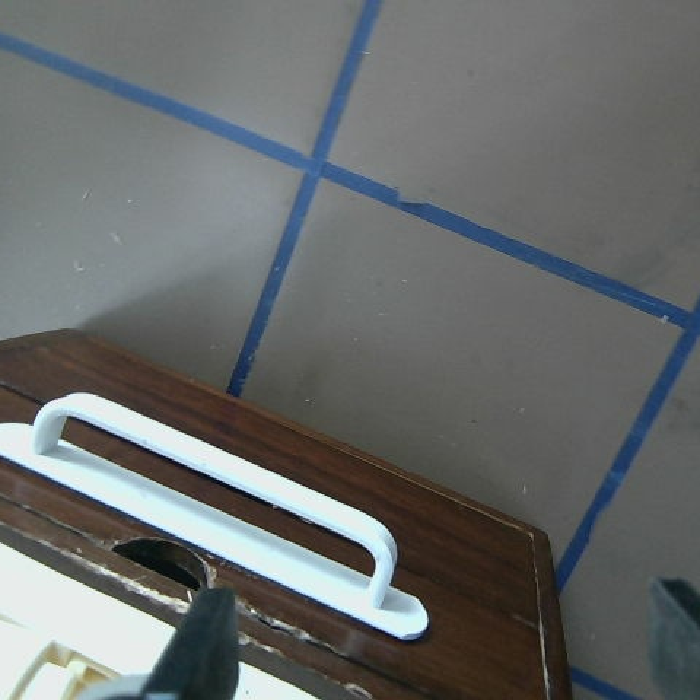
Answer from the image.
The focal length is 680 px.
How far must the end effector move forward until its tips are level with the white handle near (37,445), in cm?

The forward distance from the fingertips along the gripper's pointing direction to the white handle near (37,445) is 13.1 cm.

How far should the fingers shift up or down, in the wrist frame, to be in line with the white handle near (37,445), in cm?

To line the gripper up with the white handle near (37,445) in its own frame, it must move 0.4 cm up.

left/right distance from the fingertips to the white handle near (37,445)
Report lengths in cm.

Lining my fingers up with the white handle near (37,445) takes a sideways move of 16.4 cm to the left.

